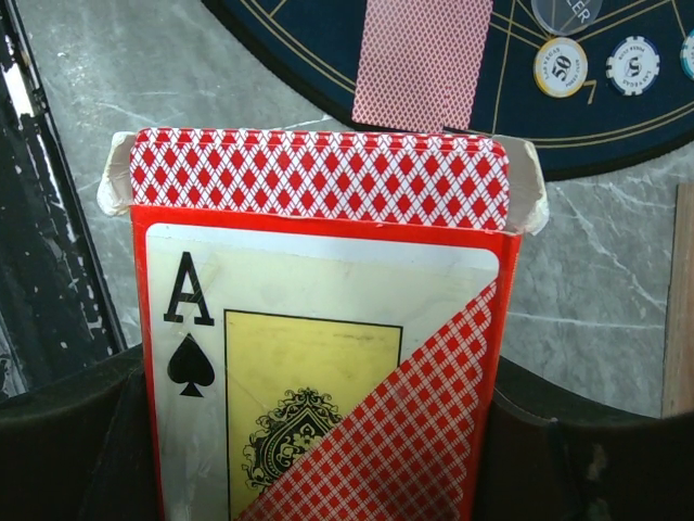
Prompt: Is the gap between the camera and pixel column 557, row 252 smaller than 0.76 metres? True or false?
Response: True

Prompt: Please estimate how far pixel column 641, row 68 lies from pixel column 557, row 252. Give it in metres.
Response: I get 0.142 metres.

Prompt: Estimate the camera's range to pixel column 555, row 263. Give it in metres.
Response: About 0.361 metres.

